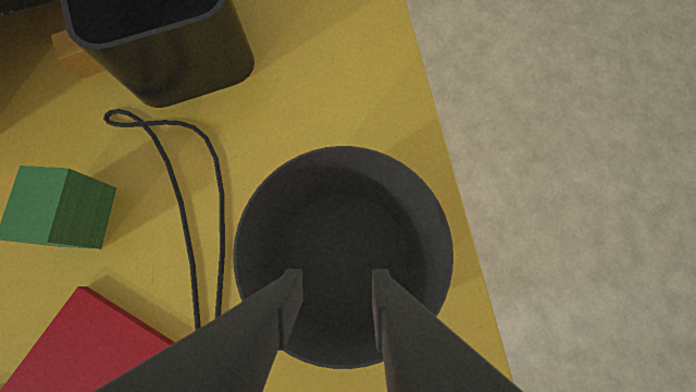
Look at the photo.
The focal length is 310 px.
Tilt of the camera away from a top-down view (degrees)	15
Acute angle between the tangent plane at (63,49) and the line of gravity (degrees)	89
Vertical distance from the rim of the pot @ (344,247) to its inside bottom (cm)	7.6
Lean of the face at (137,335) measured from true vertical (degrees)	90
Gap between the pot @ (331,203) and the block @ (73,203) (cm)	13.7
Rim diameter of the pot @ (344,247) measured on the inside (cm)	12.8
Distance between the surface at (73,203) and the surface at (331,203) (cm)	19.3
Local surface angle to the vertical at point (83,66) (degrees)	0
